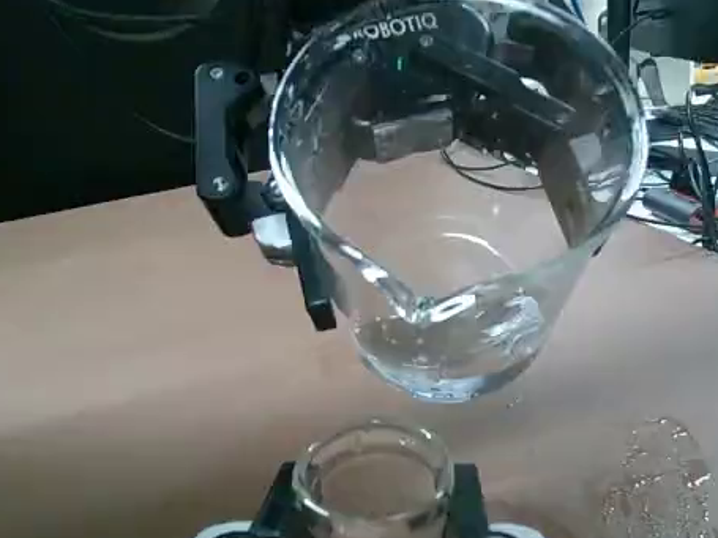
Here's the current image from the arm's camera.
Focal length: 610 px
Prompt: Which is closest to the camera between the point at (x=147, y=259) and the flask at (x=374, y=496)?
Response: Between the point at (x=147, y=259) and the flask at (x=374, y=496), the one closer to the camera is the flask at (x=374, y=496).

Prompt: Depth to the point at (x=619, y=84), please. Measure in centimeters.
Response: The depth of the point at (x=619, y=84) is 16.5 cm.

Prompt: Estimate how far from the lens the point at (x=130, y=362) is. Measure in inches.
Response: The point at (x=130, y=362) appears at a camera distance of 23.1 in.

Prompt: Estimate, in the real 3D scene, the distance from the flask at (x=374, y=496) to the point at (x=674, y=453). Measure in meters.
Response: The straight-line distance between the flask at (x=374, y=496) and the point at (x=674, y=453) is 0.273 m.

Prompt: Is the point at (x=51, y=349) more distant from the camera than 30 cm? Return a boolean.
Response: true

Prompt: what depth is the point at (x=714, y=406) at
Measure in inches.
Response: Measured from the camera, the point at (x=714, y=406) is 14.9 in away.

